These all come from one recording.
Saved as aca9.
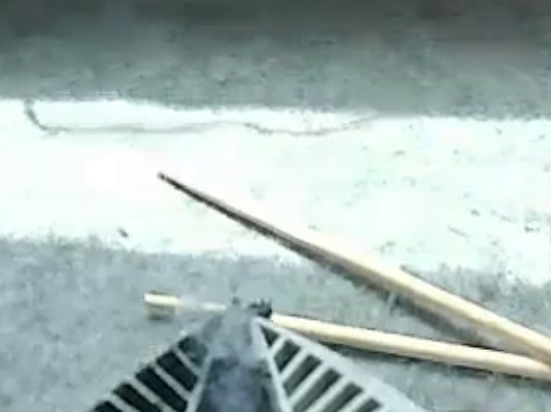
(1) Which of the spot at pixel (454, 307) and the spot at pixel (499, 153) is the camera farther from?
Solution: the spot at pixel (499, 153)
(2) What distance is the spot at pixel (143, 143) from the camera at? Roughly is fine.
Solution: 33cm
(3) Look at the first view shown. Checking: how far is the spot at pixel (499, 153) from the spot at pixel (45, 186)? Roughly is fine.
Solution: 16cm
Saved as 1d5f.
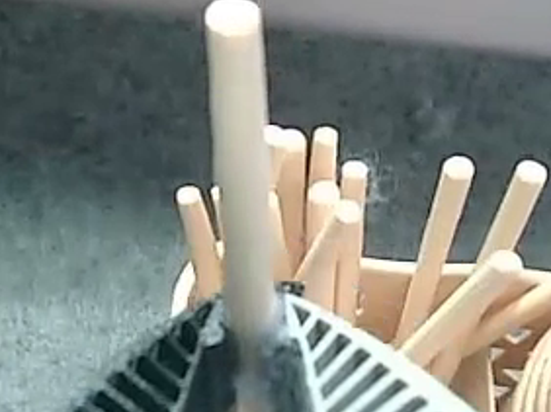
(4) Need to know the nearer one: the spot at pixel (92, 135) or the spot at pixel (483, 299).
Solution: the spot at pixel (483, 299)
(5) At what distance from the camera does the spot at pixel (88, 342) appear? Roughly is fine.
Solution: 33cm
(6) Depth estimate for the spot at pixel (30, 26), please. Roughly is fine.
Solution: 39cm
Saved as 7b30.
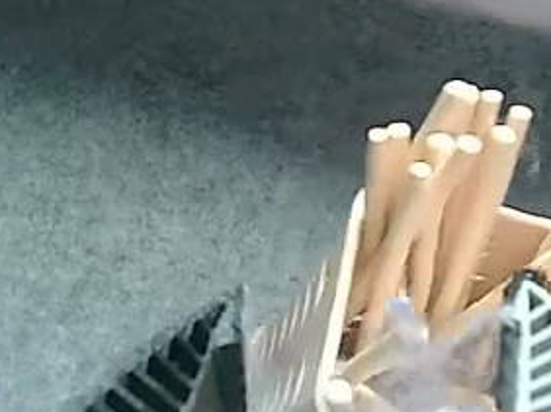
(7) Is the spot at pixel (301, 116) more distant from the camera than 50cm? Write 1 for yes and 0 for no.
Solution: 0
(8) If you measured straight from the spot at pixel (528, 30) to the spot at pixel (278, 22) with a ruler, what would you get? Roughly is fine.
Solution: 13cm
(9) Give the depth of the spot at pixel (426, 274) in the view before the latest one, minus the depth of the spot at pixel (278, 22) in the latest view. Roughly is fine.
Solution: -23cm
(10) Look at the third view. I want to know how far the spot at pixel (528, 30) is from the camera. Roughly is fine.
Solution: 45cm
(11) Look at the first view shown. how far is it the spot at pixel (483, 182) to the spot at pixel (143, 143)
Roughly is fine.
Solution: 13cm
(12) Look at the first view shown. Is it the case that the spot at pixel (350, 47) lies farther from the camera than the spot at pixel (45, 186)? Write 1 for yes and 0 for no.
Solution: 1
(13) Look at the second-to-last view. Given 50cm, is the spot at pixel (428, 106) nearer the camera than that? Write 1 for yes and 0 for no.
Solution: 1
